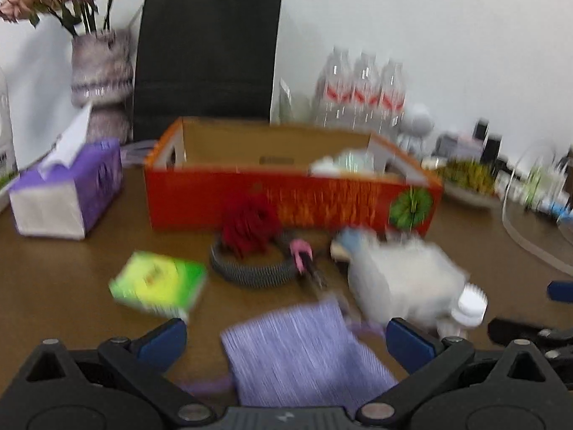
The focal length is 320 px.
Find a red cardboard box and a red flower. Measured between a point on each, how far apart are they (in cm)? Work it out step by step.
Red cardboard box: pixel (177, 180), depth ≈ 28.0 cm
Red flower: pixel (252, 224), depth ≈ 27.5 cm
Offset across the image ≈ 8.4 cm
Depth offset = 28.0 − 27.5 = 0.5 cm
Total distance = √(offset across the image² + depth offset²) = √(8.4² + 0.5²) = 8.4 cm
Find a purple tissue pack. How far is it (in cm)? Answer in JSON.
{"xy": [62, 203], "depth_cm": 25.7}
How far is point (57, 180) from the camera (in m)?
0.246
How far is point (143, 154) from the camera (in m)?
0.498
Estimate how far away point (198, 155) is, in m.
0.491
